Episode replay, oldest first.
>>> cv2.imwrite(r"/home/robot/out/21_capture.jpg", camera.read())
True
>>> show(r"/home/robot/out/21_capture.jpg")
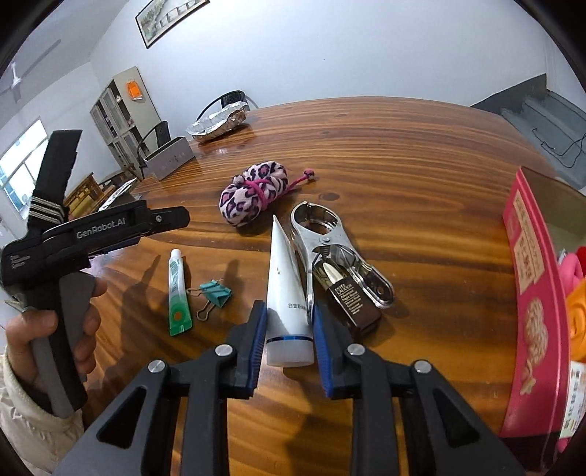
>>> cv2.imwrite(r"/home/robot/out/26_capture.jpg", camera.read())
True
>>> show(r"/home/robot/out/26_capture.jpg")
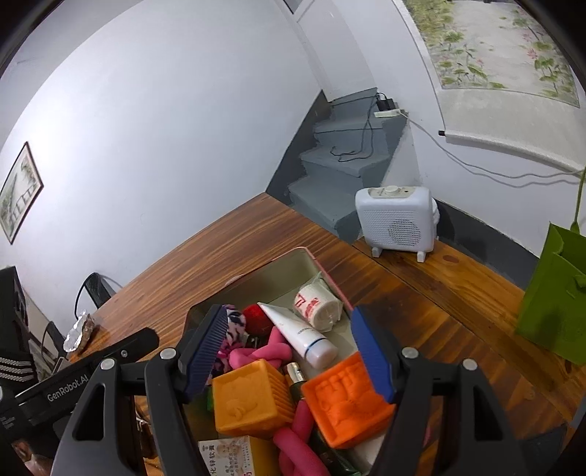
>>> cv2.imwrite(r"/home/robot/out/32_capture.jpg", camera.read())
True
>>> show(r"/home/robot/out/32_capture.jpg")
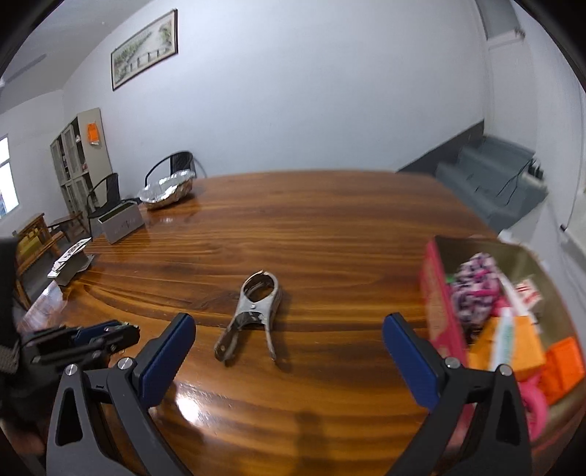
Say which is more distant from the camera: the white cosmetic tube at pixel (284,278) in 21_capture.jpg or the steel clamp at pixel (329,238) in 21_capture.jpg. The steel clamp, by depth.
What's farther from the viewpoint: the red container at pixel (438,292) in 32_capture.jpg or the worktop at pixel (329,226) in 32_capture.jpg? Looks like the worktop.
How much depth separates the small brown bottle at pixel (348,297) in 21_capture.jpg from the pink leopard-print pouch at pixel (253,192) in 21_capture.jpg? by 81 millimetres
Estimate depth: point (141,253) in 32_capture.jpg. It's 362 millimetres away.
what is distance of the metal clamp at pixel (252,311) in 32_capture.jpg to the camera Approximately 207 millimetres.
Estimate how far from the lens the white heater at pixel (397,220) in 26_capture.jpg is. 579 millimetres from the camera.
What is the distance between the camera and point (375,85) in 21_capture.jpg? Around 1251 millimetres.
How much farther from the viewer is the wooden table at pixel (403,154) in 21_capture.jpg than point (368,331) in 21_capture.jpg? Around 130 millimetres deeper.
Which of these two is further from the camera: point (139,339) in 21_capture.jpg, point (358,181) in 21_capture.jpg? The farther one is point (358,181) in 21_capture.jpg.
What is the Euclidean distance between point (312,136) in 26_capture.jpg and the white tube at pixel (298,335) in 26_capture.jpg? About 1892 millimetres apart.
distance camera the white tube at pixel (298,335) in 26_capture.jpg 199 millimetres or so.
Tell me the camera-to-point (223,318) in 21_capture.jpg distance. About 166 millimetres.
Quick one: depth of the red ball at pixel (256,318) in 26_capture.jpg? About 238 millimetres from the camera.
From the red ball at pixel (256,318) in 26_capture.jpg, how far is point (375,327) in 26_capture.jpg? I get 172 millimetres.
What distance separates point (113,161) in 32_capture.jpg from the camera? 2224 millimetres, roughly.
